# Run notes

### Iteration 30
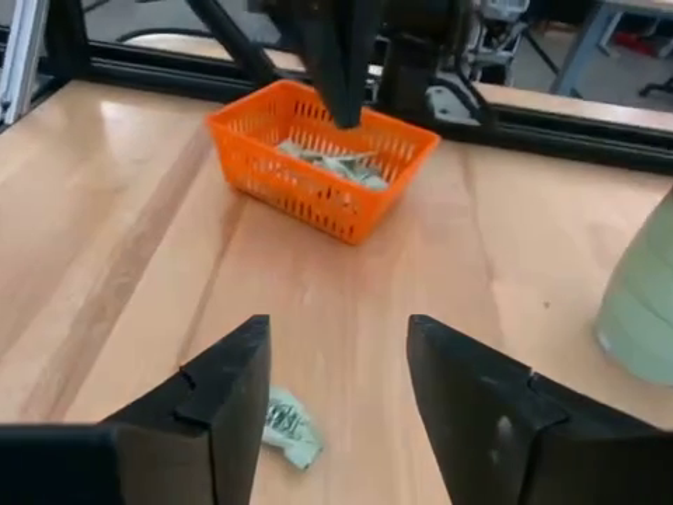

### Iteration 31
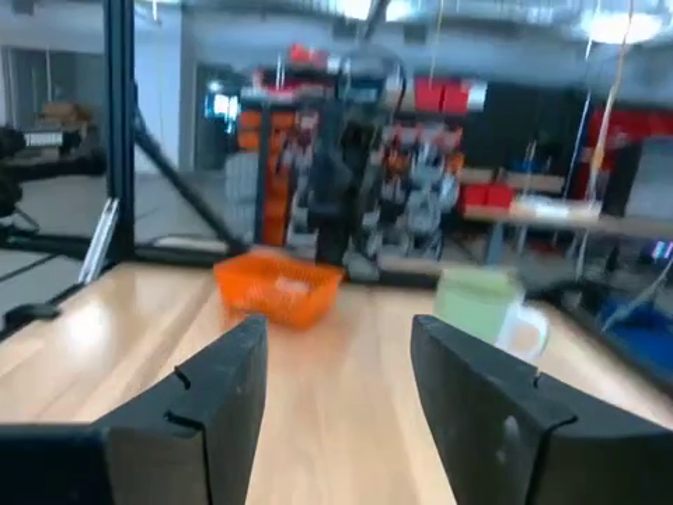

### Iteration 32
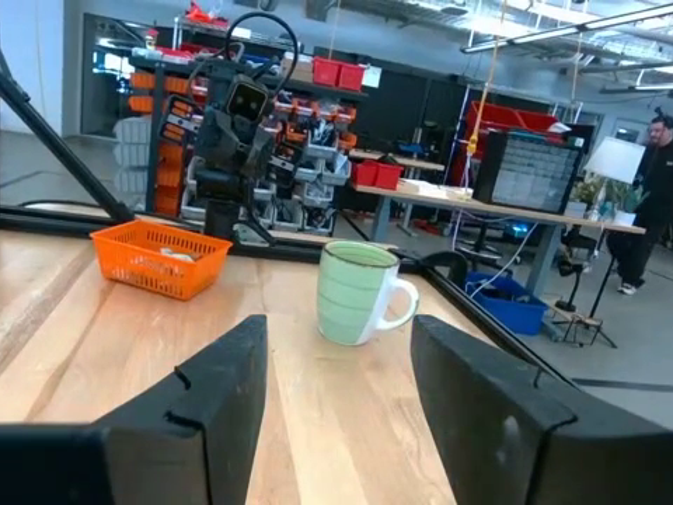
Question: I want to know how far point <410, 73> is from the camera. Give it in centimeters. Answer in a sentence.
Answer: That's 451.9 cm.

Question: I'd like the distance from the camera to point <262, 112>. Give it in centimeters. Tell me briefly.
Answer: Roughly 59.1 cm.

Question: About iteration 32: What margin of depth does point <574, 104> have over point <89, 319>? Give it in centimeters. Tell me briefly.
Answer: About 452.4 cm.

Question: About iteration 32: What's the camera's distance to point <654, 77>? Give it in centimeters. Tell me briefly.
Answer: Maybe 493.6 cm.

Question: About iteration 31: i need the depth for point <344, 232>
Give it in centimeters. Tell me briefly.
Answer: Roughly 75.6 cm.

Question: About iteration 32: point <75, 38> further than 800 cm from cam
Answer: No

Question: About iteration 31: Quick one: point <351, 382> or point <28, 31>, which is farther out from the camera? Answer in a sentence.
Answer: Point <28, 31> sits farther back.

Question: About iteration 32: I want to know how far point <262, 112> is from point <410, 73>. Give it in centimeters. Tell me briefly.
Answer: Around 430.3 cm.

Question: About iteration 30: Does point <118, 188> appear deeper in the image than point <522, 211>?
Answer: No

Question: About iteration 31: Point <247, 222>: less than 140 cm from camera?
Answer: No

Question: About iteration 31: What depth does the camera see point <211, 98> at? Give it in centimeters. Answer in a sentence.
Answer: The depth is 433.1 cm.

